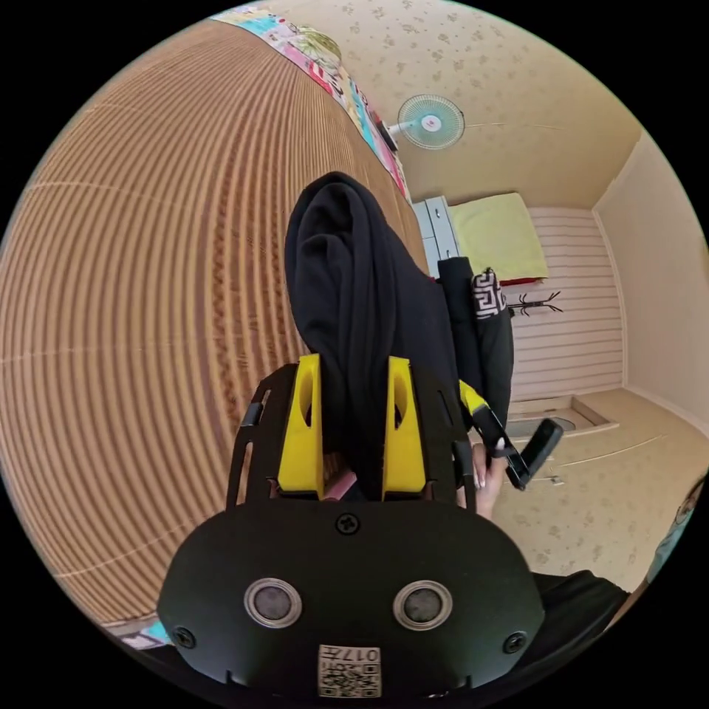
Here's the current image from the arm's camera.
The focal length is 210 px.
> Estimate the distance from the camera to pixel x=343, y=507.
4.9 centimeters
> Camera-to-pixel x=460, y=521 range?
4.4 centimeters
> is pixel x=507, y=229 closer than 90 centimeters to the camera
No
> Distance from camera to pixel x=416, y=541: does it exceed 9 centimeters?
No
> Give the 3D distance separating pixel x=507, y=229 and pixel x=460, y=521.
264.8 centimeters
